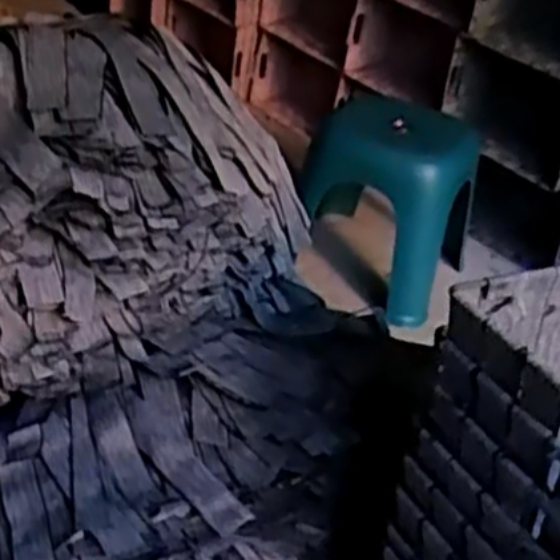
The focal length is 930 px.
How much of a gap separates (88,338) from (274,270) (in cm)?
19.3

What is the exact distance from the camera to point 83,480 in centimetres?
59.6

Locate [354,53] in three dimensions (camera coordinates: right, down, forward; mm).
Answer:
(168, -515, 2154)

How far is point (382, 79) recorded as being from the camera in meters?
2.234

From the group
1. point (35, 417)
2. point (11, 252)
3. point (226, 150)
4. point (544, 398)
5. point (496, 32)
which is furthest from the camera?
point (496, 32)

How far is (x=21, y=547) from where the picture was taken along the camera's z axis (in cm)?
55.9

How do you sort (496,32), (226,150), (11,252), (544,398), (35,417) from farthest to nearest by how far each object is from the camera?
(496,32), (226,150), (35,417), (11,252), (544,398)

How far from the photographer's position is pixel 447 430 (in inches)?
19.80

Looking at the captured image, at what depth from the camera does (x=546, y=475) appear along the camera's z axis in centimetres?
45.0

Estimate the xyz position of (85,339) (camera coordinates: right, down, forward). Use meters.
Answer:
(-0.136, 0.042, 0.644)

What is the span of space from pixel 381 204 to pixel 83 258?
1318mm

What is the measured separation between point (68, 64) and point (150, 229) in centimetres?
12.4

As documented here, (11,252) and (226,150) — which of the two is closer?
(11,252)

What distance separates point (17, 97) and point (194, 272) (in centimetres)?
17.3

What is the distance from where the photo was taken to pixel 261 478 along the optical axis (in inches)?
23.64

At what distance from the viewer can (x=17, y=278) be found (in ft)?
1.952

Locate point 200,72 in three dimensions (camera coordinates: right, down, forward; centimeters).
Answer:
(-7.1, -18.4, 83.1)

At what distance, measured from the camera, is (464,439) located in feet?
1.617

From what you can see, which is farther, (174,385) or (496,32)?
(496,32)

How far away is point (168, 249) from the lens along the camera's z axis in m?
0.652

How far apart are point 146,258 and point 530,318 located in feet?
0.860

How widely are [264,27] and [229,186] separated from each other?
1.771 m

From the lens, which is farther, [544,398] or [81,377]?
[81,377]
